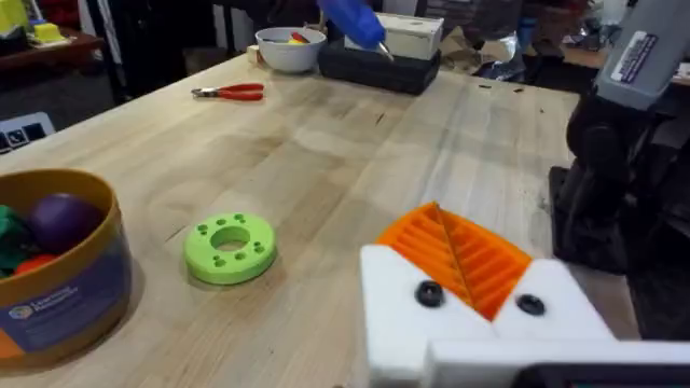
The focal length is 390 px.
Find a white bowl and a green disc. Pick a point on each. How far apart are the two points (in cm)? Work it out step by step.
White bowl: pixel (288, 47), depth ≈ 80.5 cm
Green disc: pixel (230, 247), depth ≈ 40.1 cm
Difference in the image plane ≈ 35.8 cm
Depth difference = 80.5 - 40.1 = 40.4 cm
Total distance = sqrt(difference in the image plane^2 + depth difference^2) = sqrt(35.8^2 + 40.4^2) = 54.0 cm
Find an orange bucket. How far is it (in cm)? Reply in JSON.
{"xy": [59, 274], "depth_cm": 25.3}
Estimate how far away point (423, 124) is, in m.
0.678
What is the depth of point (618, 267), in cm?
40.0
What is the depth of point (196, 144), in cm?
58.1
